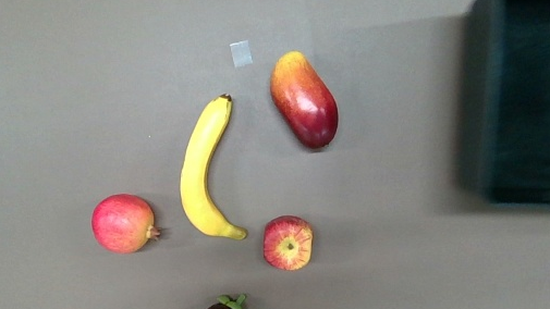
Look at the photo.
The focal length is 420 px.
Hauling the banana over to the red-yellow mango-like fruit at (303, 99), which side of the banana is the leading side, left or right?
Right.

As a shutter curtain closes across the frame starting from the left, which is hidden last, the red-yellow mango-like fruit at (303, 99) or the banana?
The red-yellow mango-like fruit.

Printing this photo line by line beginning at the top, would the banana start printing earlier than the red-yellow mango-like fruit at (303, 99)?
No.

